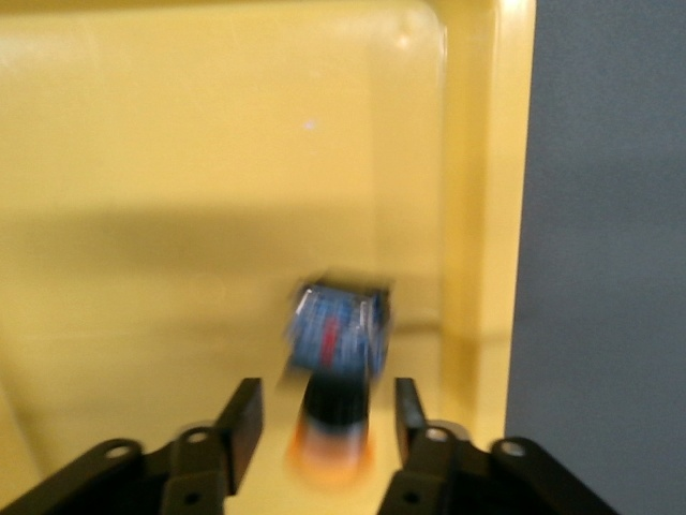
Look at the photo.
[request] From where this photo was taken, how far away is the yellow button at x=339, y=369? Roughly is fine. Don't use digits.
[reply] six inches
[request] Looking at this photo, what's the depth of the point at x=313, y=131? Roughly is fine. Don't use digits.
[reply] seven inches
[request] Give the depth of the point at x=555, y=46 relative to the camera. Roughly is fine. Don't use digits.
[reply] seven inches
[request] Can you measure the yellow button at x=339, y=369 to the point at x=89, y=151? Roughly is fine. Don't use digits.
[reply] five inches
[request] How far does the camera sit from the point at x=190, y=386? Roughly is fine. Don't use digits.
[reply] eight inches
